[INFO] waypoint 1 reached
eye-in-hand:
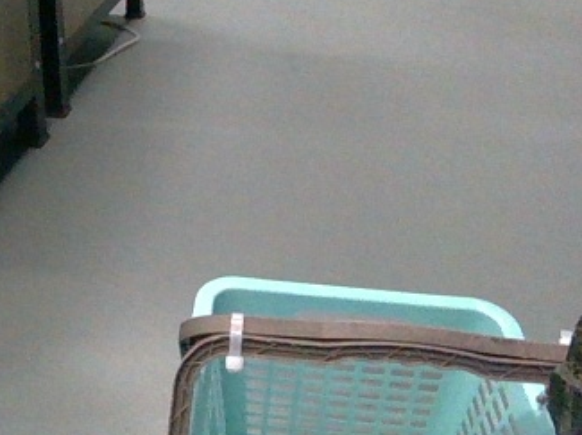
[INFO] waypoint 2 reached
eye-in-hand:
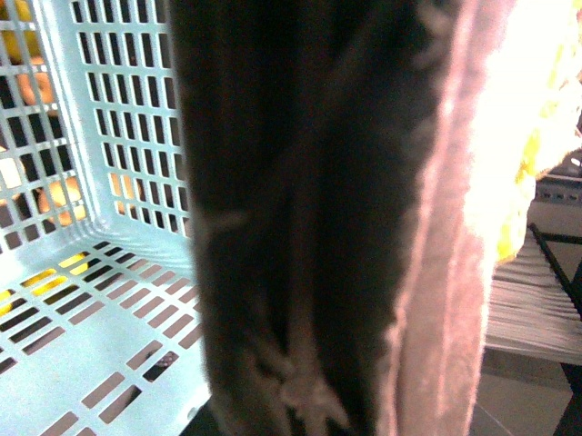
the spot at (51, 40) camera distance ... 10 inches.
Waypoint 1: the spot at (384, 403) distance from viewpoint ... 26 inches.
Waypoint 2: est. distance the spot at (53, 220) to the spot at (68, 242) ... 1 inch.
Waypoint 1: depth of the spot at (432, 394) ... 26 inches.
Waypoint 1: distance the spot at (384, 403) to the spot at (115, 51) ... 52 inches.
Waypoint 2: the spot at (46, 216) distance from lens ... 12 inches.
